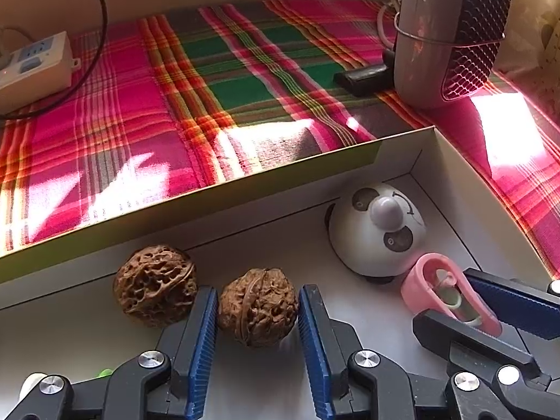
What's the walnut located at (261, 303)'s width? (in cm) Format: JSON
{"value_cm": 2.6}
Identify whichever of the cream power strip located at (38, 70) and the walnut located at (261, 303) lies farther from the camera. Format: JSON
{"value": "cream power strip"}
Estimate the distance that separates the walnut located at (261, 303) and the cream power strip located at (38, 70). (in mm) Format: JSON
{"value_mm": 234}
